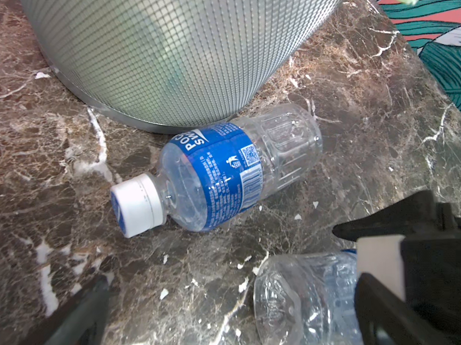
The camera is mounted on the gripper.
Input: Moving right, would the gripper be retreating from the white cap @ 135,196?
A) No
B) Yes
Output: B
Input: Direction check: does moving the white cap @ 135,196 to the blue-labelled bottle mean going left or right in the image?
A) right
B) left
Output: A
